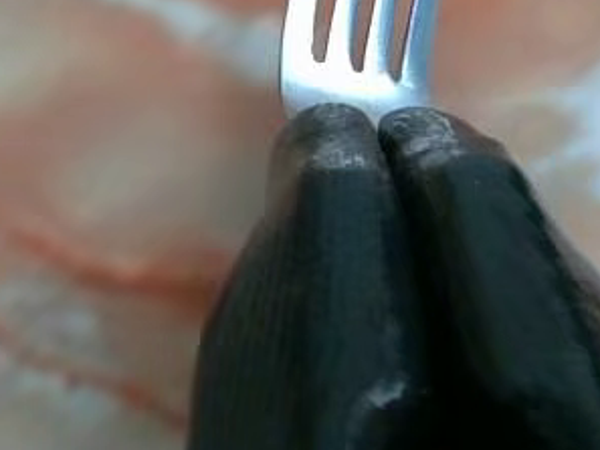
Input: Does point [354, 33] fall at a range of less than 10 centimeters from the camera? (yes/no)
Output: no
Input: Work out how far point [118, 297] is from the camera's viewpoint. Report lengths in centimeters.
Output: approximately 11.7 centimeters
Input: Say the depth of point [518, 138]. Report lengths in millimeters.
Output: approximately 134 millimeters
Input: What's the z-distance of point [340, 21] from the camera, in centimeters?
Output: approximately 14.2 centimeters
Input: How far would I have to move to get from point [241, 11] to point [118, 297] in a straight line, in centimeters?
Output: approximately 6.0 centimeters
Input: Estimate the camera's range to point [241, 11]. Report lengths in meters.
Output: approximately 0.148 meters
